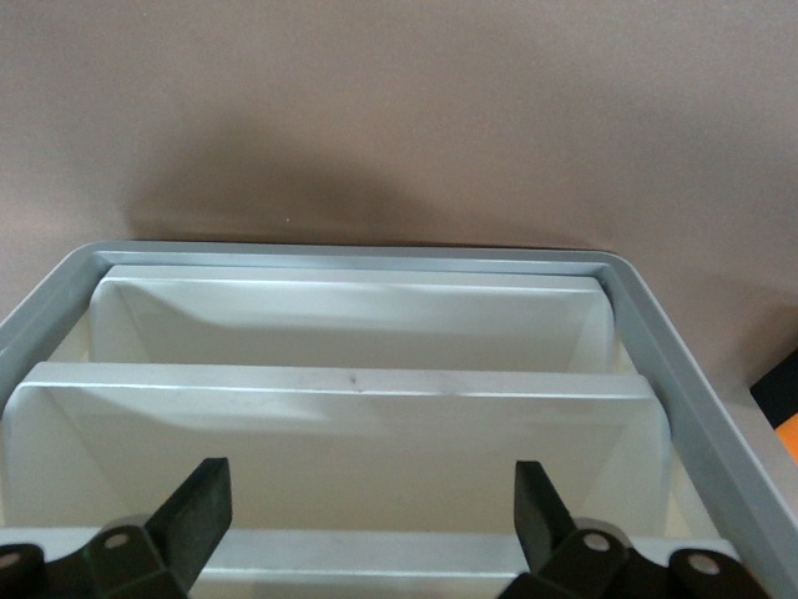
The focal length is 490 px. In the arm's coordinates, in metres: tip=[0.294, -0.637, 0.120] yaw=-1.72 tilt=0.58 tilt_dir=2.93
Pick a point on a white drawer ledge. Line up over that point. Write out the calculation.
White drawer ledge: at (337, 381)
Going straight down, the gripper lands at: (379, 411)
Offset right in the image ≈ -0.016 m
Offset up in the image ≈ 0.010 m
Image right, in the arm's axes = (cos(yaw), sin(yaw)) = (cos(-1.72), sin(-1.72)) = (-0.149, -0.989)
Image up, in the arm's axes = (-sin(yaw), cos(yaw)) = (0.989, -0.149)
Move = offset right × image right + offset up × image up = -0.016 × (-0.149, -0.989) + 0.010 × (0.989, -0.149) = (0.012, 0.014) m
New position = tip + move = (0.294, -0.637) + (0.012, 0.014) = (0.306, -0.623) m
Distance to move = √(0.012² + 0.014²) = 0.018 m
Lined up before moving (within 0.02 m)? 0.018 < 0.02, so yes
